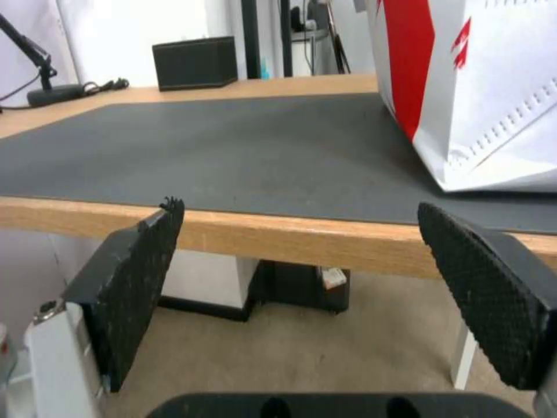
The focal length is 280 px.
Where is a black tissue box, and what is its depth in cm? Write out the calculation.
Position in the image: (200, 62)
Edge pixels: (156, 68), (236, 60)
Size in the image = sqrt((236 - 156)**2 + (68 - 60)**2) = 80 px
True size ~ 22.8 cm
Depth = focal length * true size / size in the image = 280 * 22.8 / 80 = 79.8 cm
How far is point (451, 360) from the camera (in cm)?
101.1
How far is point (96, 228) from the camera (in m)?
0.30
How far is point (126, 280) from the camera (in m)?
0.08
